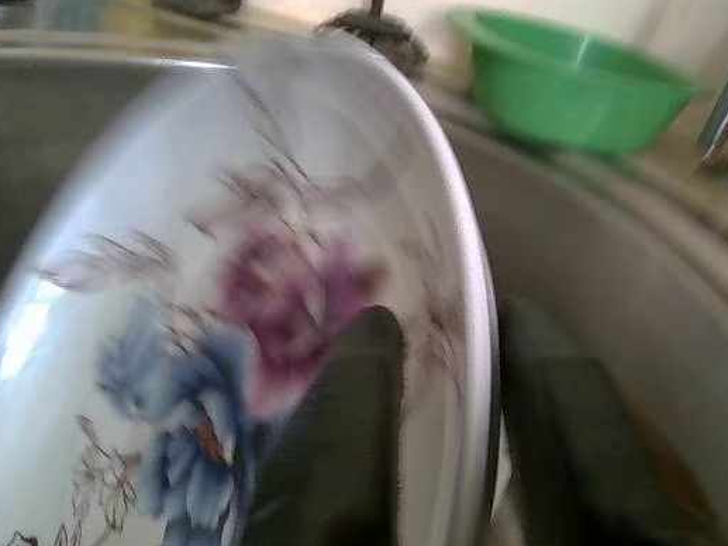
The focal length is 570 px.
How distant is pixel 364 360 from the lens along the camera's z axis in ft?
0.250

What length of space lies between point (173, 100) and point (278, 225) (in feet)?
0.193

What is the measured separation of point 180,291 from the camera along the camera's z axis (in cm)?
18.0

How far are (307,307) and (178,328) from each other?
5.1 centimetres

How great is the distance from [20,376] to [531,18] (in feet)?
1.125

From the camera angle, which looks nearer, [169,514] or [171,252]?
[169,514]

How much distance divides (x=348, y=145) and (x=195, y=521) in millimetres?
103

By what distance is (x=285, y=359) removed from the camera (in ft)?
0.471

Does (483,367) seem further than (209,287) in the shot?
No

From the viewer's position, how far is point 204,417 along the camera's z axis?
6.14 inches

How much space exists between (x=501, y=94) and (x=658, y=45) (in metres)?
0.149

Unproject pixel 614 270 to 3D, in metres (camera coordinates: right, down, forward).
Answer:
(0.111, -0.001, 0.248)

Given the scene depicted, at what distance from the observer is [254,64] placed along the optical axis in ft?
0.537

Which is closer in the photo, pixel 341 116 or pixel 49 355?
pixel 341 116

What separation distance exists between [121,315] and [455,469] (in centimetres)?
14.4

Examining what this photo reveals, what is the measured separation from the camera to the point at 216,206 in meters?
0.178

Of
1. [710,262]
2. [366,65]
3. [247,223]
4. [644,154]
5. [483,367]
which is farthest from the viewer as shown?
[644,154]

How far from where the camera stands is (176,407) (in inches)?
6.47

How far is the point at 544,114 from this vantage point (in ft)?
0.932

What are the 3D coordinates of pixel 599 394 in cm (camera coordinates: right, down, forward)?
(2.8, 1.5, 6.7)

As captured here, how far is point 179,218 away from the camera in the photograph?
18.4cm

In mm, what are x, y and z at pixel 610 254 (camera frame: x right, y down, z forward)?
(111, -8, 251)

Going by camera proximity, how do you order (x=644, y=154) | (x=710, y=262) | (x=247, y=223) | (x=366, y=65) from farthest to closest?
(x=644, y=154), (x=710, y=262), (x=247, y=223), (x=366, y=65)
